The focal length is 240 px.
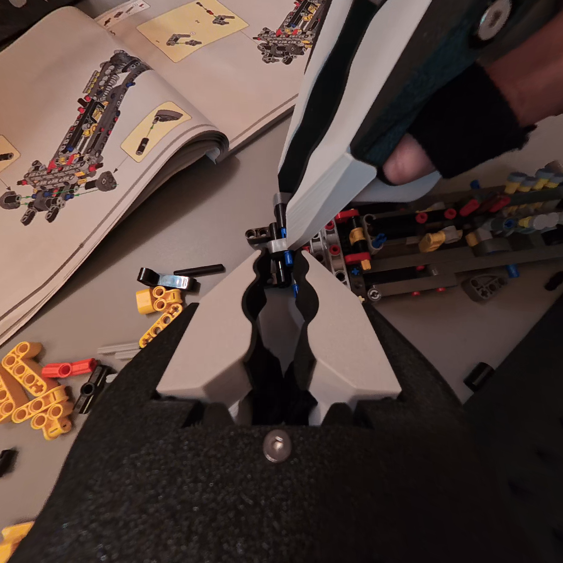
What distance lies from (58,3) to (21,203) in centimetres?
21.0

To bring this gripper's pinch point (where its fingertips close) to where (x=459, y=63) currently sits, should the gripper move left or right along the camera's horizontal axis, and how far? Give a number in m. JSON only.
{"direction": "right", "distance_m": 0.041}

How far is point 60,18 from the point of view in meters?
0.19

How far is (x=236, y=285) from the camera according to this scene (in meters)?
0.10

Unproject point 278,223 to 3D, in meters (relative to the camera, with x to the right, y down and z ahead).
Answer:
(-0.002, -0.035, 0.141)

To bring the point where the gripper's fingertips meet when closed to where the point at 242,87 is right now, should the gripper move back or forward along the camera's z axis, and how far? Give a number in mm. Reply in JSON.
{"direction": "forward", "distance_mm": 42}

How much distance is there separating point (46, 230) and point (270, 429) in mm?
190

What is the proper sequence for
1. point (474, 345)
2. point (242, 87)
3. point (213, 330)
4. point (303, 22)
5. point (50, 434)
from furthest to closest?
point (303, 22) → point (242, 87) → point (474, 345) → point (50, 434) → point (213, 330)

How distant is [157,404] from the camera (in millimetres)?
61

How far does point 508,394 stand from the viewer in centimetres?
12.9

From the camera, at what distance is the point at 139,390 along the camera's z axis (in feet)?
0.21

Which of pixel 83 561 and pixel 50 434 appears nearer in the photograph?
pixel 83 561

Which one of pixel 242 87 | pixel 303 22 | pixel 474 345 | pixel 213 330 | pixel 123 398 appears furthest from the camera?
pixel 303 22

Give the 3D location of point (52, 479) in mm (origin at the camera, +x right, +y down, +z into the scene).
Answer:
(-117, 101, 121)

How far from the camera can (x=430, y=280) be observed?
14.7 centimetres

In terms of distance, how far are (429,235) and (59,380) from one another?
23.0 centimetres

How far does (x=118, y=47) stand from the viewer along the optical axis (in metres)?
0.18

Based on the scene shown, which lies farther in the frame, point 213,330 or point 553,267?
point 553,267

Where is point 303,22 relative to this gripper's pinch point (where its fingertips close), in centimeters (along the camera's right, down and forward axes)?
(2.0, -23.1, 7.1)

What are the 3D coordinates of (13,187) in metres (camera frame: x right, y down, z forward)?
(-0.182, -0.064, 0.160)

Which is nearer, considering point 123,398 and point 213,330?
point 123,398

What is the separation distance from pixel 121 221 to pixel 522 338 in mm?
269

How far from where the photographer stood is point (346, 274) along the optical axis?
0.13 meters

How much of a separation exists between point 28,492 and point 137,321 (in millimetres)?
94

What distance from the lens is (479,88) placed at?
6.5cm

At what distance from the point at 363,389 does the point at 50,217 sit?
0.677ft

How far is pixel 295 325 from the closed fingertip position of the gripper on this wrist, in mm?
43
